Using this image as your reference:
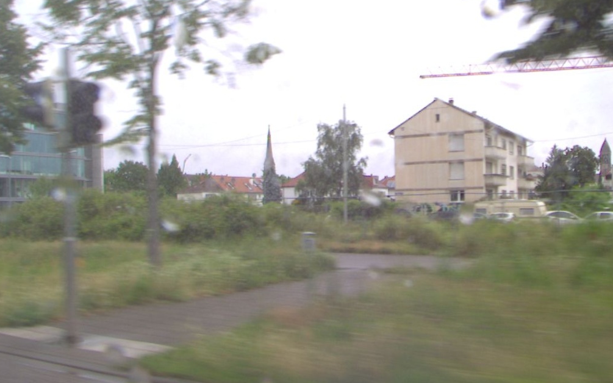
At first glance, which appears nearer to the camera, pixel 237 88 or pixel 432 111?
pixel 237 88

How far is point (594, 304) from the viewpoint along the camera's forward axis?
864 centimetres

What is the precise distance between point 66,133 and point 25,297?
9.05 ft

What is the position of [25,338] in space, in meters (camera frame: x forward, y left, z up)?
(7.76, 3.52, -1.78)

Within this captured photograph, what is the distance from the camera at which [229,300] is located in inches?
413

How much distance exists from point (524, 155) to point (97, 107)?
73.4 metres

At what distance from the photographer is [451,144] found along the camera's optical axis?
61.4 m

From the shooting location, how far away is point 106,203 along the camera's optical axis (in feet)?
103

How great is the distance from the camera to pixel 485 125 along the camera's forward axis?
197 feet

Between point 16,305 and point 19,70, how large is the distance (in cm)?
1297

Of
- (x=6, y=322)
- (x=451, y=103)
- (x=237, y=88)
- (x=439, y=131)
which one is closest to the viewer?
(x=6, y=322)

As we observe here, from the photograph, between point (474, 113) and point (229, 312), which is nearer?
point (229, 312)

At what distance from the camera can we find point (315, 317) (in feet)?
23.2

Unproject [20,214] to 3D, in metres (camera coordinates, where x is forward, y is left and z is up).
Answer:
(34.12, 15.63, -1.23)

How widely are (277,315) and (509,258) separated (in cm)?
768

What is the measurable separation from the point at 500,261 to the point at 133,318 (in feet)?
24.1

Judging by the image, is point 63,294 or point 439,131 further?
point 439,131

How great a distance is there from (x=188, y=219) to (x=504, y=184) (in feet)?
149

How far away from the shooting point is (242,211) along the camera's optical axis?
2479 cm

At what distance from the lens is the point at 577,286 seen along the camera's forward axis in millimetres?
10467

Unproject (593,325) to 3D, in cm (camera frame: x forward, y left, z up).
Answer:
(721, -360, -162)

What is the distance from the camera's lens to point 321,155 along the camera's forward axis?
69.7 m

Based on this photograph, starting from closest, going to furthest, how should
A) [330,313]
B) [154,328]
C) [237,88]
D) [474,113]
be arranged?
[330,313]
[154,328]
[237,88]
[474,113]
